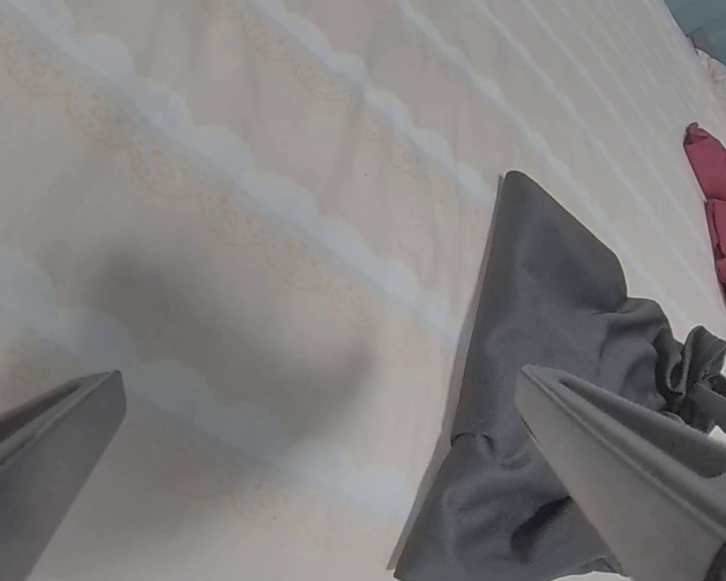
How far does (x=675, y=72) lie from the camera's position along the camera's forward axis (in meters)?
0.680

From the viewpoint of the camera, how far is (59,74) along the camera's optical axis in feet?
0.341

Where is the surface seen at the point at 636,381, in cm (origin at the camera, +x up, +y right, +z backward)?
(-7.0, 18.6, -27.5)

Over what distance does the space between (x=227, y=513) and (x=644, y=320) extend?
29.2 centimetres

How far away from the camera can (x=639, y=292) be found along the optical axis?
0.339m

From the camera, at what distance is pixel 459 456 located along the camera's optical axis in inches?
6.88

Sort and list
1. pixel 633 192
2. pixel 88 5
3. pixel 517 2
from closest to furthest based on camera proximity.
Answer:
pixel 88 5 → pixel 517 2 → pixel 633 192

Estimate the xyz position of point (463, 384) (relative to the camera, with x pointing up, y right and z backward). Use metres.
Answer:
(-0.042, 0.044, -0.191)

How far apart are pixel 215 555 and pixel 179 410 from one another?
0.048m

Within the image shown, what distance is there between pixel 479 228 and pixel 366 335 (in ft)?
0.298

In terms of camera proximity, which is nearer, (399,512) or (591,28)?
(399,512)

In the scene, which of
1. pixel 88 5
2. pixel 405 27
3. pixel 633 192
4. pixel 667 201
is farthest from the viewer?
pixel 667 201

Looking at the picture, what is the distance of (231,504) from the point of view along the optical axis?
0.129 metres

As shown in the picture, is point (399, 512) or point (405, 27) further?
point (405, 27)

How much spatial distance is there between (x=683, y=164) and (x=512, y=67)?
448 millimetres

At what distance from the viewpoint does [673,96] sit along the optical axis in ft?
1.990

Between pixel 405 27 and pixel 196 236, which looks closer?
pixel 196 236

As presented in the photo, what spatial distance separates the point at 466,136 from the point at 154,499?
21.5 cm

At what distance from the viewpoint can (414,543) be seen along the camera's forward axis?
0.534ft

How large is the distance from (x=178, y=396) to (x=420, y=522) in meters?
0.107

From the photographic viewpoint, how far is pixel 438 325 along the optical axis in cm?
19.2

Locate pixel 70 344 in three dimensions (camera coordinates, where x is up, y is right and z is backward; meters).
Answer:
(-0.019, -0.080, -0.105)

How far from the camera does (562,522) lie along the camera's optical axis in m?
0.201
